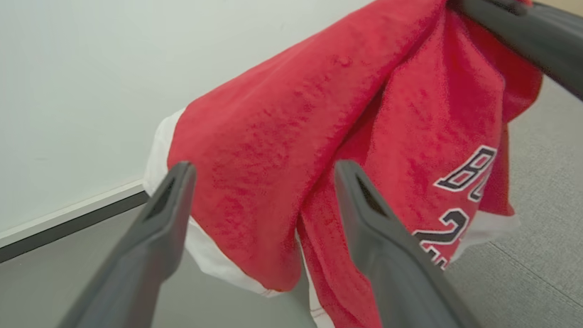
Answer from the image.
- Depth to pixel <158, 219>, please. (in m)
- 0.085 metres
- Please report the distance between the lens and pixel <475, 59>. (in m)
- 0.158 metres
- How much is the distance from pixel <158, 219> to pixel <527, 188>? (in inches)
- 18.6 inches
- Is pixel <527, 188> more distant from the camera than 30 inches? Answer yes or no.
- no
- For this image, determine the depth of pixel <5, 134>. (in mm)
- 498 millimetres
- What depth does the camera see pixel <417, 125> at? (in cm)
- 16.1 centimetres
